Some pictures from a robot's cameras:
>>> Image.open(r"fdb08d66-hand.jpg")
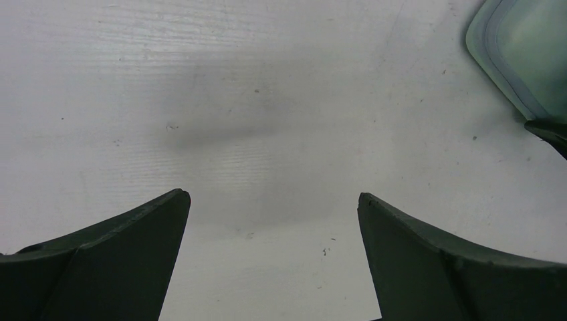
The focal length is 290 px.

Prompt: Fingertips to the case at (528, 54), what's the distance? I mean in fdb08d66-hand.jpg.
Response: Around 30.2 cm

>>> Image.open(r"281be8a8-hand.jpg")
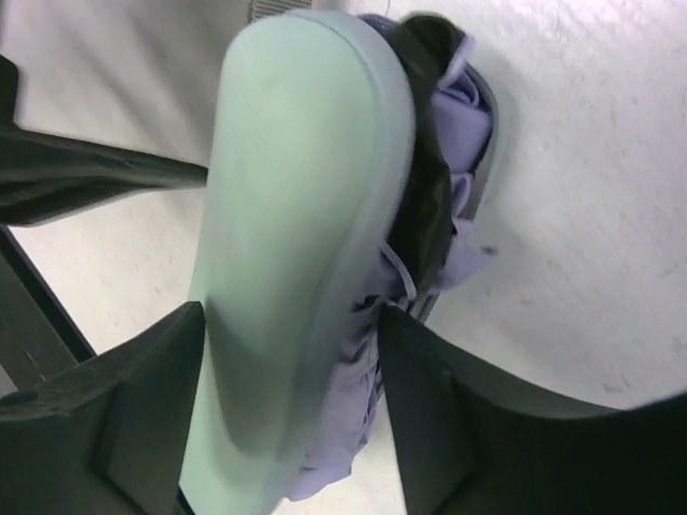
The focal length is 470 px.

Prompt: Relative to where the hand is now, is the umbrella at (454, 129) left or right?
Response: Right

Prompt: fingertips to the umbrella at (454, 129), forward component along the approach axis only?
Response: Around 2.2 cm

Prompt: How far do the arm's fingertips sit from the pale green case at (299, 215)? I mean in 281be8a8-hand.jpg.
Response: Around 5.0 cm

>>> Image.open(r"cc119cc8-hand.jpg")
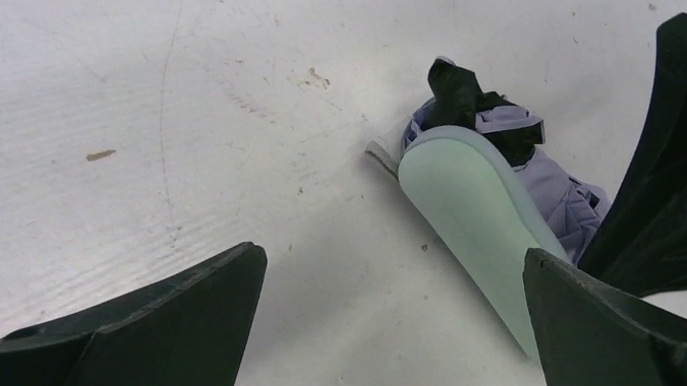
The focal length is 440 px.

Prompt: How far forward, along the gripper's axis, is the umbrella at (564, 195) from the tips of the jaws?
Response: Around 8.5 cm

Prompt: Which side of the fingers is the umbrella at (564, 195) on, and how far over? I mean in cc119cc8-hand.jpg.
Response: 9.5 cm right

